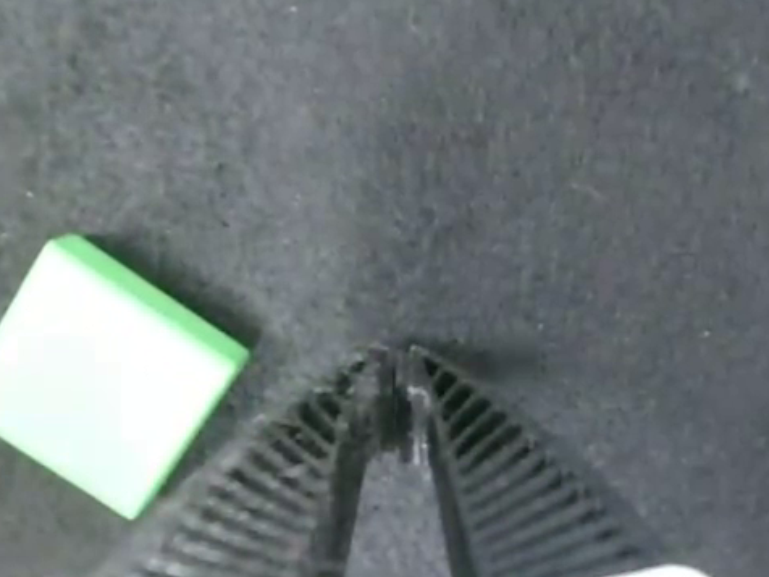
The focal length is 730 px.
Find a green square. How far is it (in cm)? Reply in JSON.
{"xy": [102, 375], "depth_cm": 11.9}
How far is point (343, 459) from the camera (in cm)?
9.9
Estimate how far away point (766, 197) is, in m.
0.115
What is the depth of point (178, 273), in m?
0.124
